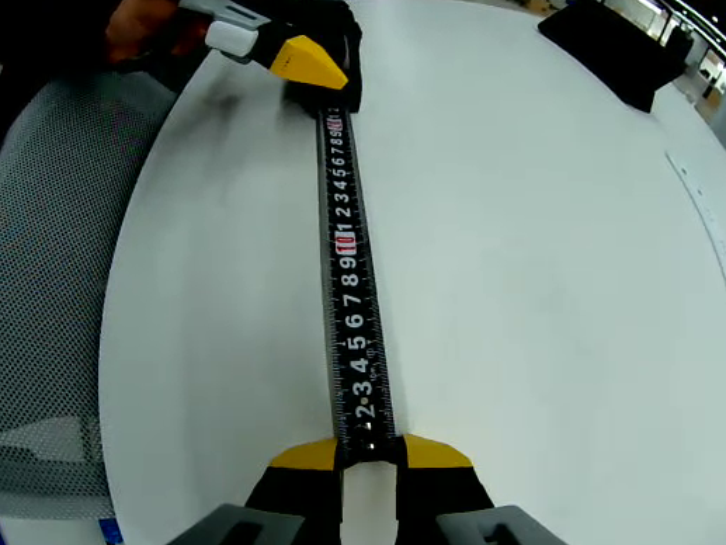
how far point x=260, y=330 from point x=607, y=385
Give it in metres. about 0.199 meters
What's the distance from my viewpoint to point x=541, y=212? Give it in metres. about 0.162 meters
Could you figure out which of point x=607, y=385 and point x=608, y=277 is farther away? point x=608, y=277
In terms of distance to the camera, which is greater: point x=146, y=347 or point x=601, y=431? point x=146, y=347
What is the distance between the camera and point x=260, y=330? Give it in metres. about 0.146 meters
